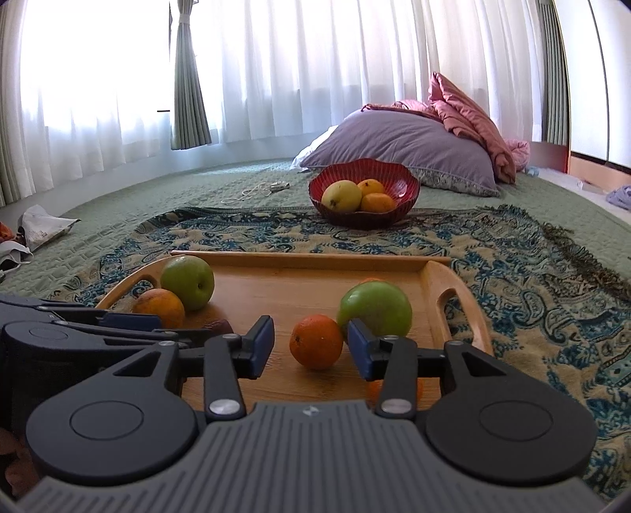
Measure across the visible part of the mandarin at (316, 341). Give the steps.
Physical span ≈ 4.2 cm
Opposite edges: (316, 314), (316, 370)
Span in the image = 370 − 314 = 56 px
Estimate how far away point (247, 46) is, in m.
1.405
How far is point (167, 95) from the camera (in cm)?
148.4
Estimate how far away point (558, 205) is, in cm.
60.9
